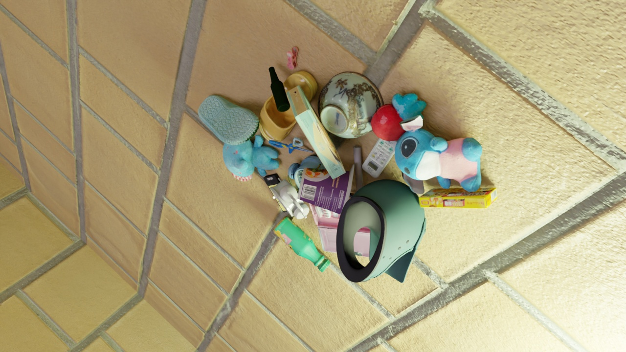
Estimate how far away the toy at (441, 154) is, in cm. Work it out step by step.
Opposite edges: (394, 154), (482, 154)
Actual span parallel to the image plane ≈ 18.6 cm
Span in pixels = 482 - 394 = 88 px
Focal length ≈ 450 px
Distance from the camera = focal length * actual span / span in pixels = 450 * 18.6 / 88 = 95.1 cm
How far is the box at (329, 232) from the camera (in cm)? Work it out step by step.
Opposite edges: (308, 204), (368, 256)
Actual span parallel to the image plane ≈ 22.9 cm
Span in pixels = sqrt((368 - 308)^2 + (256 - 204)^2) = 79 px
Distance from the camera = focal length * actual span / span in pixels = 450 * 22.9 / 79 = 130.4 cm
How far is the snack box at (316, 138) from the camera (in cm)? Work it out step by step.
Opposite edges: (289, 88), (340, 175)
Actual span parallel to the image plane ≈ 23.9 cm
Span in pixels = sqrt((340 - 289)^2 + (175 - 88)^2) = 101 px
Distance from the camera = focal length * actual span / span in pixels = 450 * 23.9 / 101 = 106.5 cm
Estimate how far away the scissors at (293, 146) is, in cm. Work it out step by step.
Opposite edges: (268, 140), (313, 151)
Actual span parallel to the image plane ≈ 12.5 cm
Span in pixels = sqrt((313 - 268)^2 + (151 - 140)^2) = 46 px
Distance from the camera = focal length * actual span / span in pixels = 450 * 12.5 / 46 = 122.3 cm
